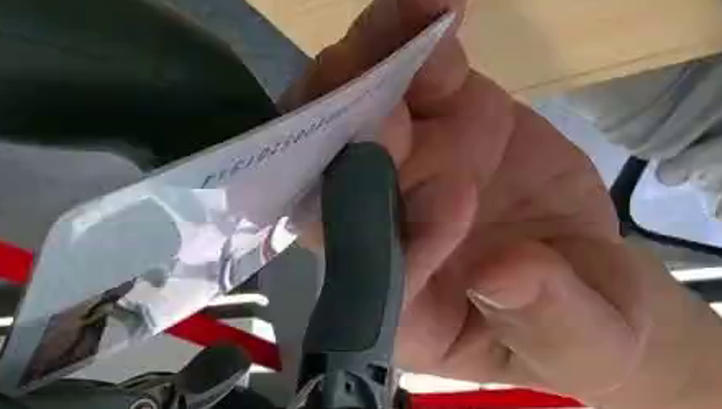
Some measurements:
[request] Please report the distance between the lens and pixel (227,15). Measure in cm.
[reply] 172.1 centimetres
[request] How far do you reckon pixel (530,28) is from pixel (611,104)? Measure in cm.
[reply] 42.6 centimetres
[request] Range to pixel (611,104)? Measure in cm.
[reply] 89.0 centimetres
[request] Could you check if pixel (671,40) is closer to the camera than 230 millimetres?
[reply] No
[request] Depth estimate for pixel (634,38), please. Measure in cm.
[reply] 51.2 centimetres
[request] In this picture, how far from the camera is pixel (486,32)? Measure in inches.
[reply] 20.2 inches
